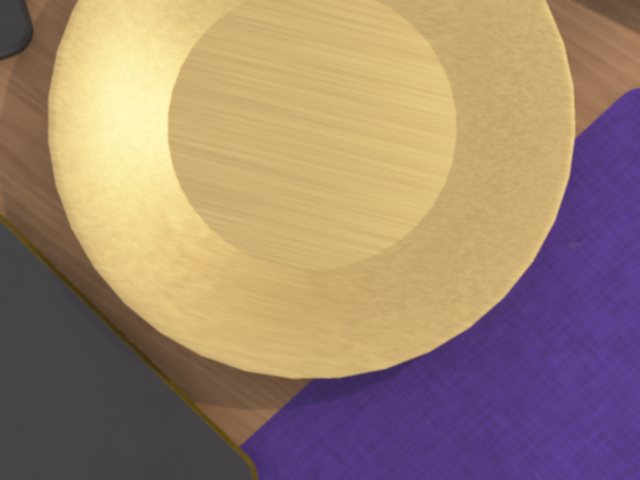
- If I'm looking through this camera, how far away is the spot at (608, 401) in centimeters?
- about 54.9cm
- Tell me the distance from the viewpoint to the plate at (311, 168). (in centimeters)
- about 55.7cm
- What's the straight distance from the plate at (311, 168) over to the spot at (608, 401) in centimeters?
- about 14.8cm
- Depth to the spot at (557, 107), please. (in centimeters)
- about 54.1cm
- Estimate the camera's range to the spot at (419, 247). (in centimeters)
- about 55.0cm
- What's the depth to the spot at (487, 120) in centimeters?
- about 55.5cm
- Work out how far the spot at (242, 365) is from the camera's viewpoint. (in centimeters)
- about 52.6cm
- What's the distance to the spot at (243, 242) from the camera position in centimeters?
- about 55.3cm
